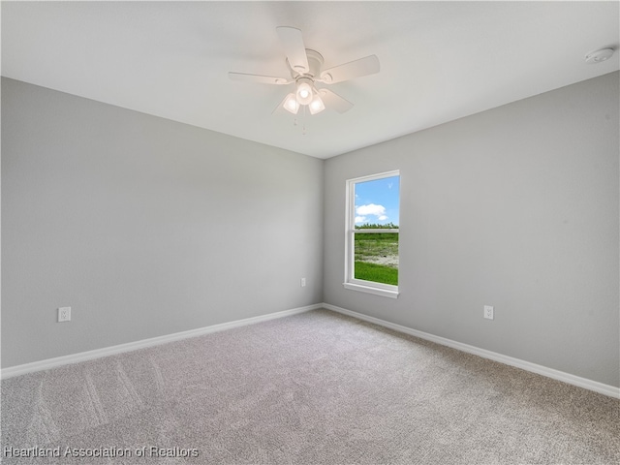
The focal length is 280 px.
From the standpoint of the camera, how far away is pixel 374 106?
2545 mm

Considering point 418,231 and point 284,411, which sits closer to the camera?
point 284,411

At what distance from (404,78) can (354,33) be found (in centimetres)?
65

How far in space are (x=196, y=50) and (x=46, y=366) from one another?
2.73 m

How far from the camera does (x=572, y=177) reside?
7.11 ft

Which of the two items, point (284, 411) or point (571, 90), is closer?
point (284, 411)

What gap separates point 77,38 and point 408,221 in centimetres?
319

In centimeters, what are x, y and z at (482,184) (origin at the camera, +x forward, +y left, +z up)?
(265, -165, 46)

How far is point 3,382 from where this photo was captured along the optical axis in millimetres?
2061

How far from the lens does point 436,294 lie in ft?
9.77

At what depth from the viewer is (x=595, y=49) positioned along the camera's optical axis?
1761 millimetres

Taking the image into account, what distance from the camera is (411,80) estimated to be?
2148mm

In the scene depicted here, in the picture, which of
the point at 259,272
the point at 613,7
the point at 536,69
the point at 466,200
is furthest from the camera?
the point at 259,272

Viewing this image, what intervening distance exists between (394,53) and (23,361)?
361cm

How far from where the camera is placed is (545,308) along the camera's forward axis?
2.28 metres

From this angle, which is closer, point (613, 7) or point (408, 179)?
point (613, 7)

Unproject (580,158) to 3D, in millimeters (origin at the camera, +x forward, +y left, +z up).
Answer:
(2127, -2068, 566)

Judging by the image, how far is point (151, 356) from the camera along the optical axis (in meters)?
2.54

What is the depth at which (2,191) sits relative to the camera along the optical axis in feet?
7.01

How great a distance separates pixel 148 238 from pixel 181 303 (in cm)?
77

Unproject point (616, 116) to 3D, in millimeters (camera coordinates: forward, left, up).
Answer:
(1984, -2184, 825)

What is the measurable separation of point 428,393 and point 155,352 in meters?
2.41

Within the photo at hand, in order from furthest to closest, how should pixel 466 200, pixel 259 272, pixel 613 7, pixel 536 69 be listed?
pixel 259 272 → pixel 466 200 → pixel 536 69 → pixel 613 7
